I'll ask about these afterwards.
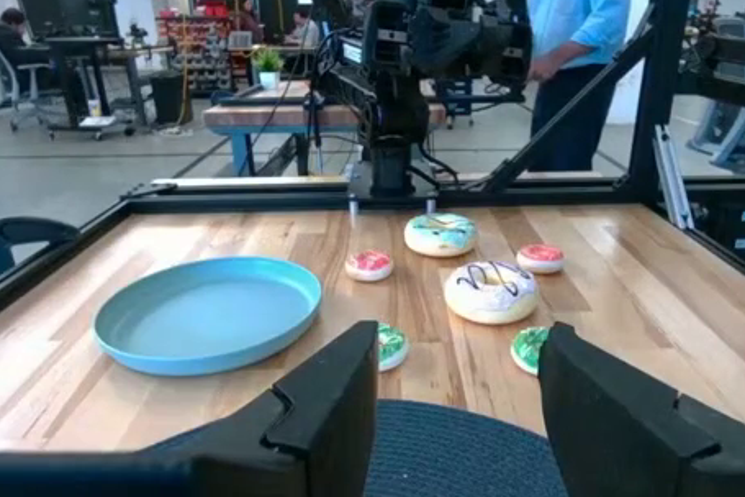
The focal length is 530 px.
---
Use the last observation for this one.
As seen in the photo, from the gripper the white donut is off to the right.
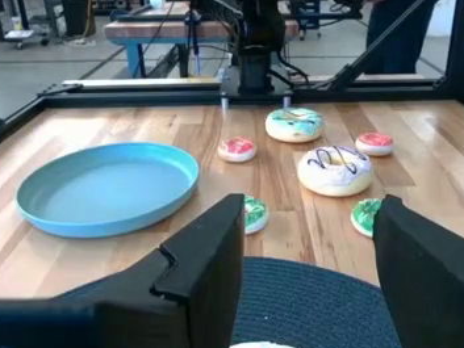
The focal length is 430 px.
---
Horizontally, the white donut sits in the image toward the right.
